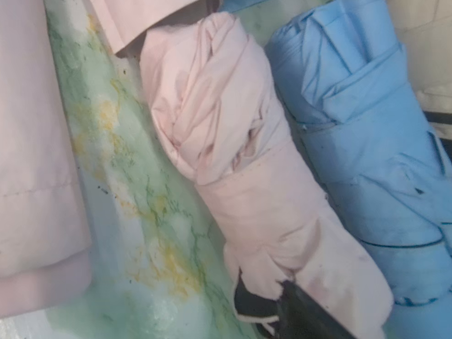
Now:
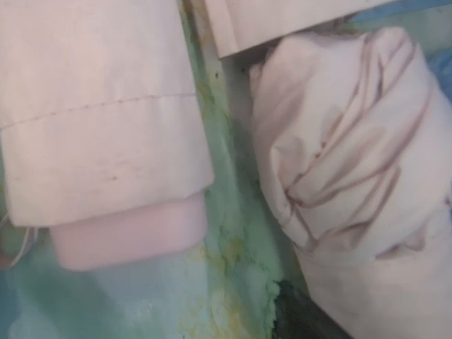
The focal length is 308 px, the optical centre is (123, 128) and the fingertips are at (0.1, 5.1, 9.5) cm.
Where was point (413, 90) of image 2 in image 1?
[230, 50]
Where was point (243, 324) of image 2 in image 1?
[178, 263]
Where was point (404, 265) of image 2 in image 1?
[252, 172]
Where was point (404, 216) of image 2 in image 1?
[232, 133]
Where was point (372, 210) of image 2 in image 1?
[212, 134]
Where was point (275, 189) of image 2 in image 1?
[162, 140]
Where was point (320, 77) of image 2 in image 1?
[169, 53]
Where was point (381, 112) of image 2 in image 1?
[209, 68]
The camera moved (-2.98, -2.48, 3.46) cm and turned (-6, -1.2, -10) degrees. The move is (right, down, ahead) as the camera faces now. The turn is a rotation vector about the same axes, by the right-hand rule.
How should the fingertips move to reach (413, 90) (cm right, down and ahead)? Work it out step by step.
Same point in image 1: (230, 50)
Lens distortion: small
With the camera's turn undone = (230, 50) rotated by (6, 1.2, 10) degrees = (256, 35)
Disparity in x = 256 - 413 = -157 px
Pixels from centre = 256 - 123 = 133 px
Depth = (focal length × move right - pixels from centre × move ahead) / disparity = (308 × (-2.98) - 133 × 3.46) / (-157) = (-917.84 - 460.18) / (-157) = -1378.02 / (-157) = 8.8 cm
Right of the camera = (x - centre x) × depth / focal length = (413 - 123) × 8.8 / 308 = 8.3 cm
Down from the camera = (y - centre y) × depth / focal length = (90 - 128) × 8.8 / 308 = -1.1 cm
From the fingertips = (right, down, depth) - fingertips = (8.3, -1.1, 8.8) - (0.1, 5.1, 9.5) = (8.2, -6.2, -0.7) cm
Is that point where the fingertips would close? no
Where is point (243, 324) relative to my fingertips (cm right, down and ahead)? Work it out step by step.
Same point in image 1: (178, 263)
Lens distortion: small
With the camera's turn undone = (178, 263) rotated by (6, 1.2, 10) degrees = (162, 234)
Disparity in y = 234 - 324 = -90 px
Pixels from centre = 234 - 128 = 106 px
Depth = (focal length × move down - pixels from centre × move ahead) / disparity = (308 × (-2.48) - 106 × 3.46) / (-90) = (-763.84 - 366.76) / (-90) = -1130.6 / (-90) = 12.6 cm
Right of the camera ≈ 4.9 cm
Down from the camera ≈ 7.5 cm
From the fingertips = (right, down, depth) - fingertips = (4.9, 7.5, 12.6) - (0.1, 5.1, 9.5) = (4.8, 2.4, 3.1) cm
Is that point where the fingertips would close? no
